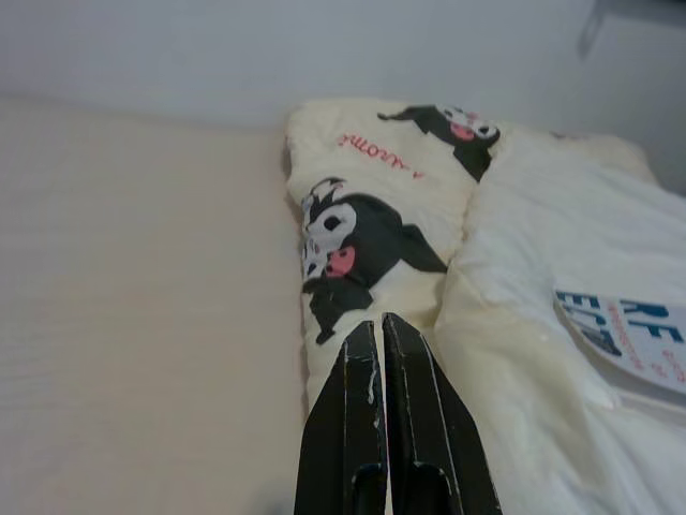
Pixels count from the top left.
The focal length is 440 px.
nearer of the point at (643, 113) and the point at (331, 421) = The point at (331, 421)
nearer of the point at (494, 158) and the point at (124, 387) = The point at (124, 387)
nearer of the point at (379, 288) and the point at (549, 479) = The point at (549, 479)
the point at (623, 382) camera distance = 33 cm
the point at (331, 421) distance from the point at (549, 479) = 13 cm
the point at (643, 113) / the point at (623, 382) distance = 82 cm
